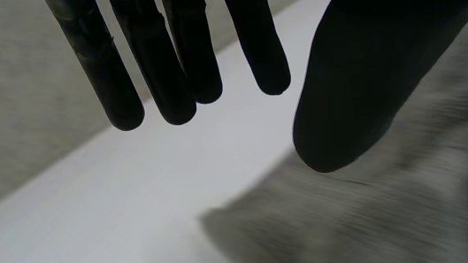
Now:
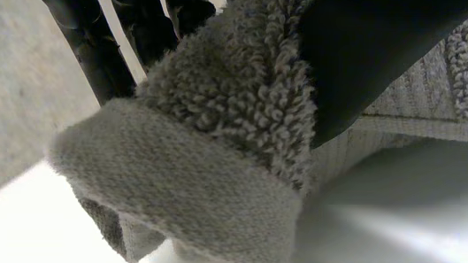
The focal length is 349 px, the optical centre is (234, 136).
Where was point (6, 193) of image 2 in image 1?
[51, 175]
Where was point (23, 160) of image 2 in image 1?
[59, 150]
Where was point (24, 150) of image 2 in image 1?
[60, 142]
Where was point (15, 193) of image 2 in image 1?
[59, 175]
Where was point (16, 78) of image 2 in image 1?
[55, 88]
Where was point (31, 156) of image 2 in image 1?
[65, 147]
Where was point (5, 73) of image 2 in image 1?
[48, 84]
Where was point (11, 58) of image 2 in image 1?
[52, 72]
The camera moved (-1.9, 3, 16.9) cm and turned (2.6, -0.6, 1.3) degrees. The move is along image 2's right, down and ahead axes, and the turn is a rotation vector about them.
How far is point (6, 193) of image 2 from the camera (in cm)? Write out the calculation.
Same point in image 1: (51, 175)
Lens distortion: small
Corrected for the turn = (51, 175) rotated by (-2.6, 0.6, -1.3) degrees = (56, 195)
Parallax in x = 56 − 6 = 50 px
Pixels from centre = 56 − 234 = -178 px
Depth = (focal length × move right − pixels from centre × move ahead) ÷ parallax = (349 × (-1.9) − (-178) × 16.9) ÷ 50 = (-663.1 − (-3008.2)) ÷ 50 = 2345.1 ÷ 50 = 46.9 cm
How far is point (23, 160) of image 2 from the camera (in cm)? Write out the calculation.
Same point in image 1: (59, 150)
Lens distortion: small
Corrected for the turn = (59, 150) rotated by (-2.6, 0.6, -1.3) degrees = (64, 170)
Parallax in x = 64 − 23 = 41 px
Pixels from centre = 64 − 234 = -170 px
Depth = (focal length × move right − pixels from centre × move ahead) ÷ parallax = (349 × (-1.9) − (-170) × 16.9) ÷ 41 = (-663.1 − (-2873)) ÷ 41 = 2209.9 ÷ 41 = 53.9 cm
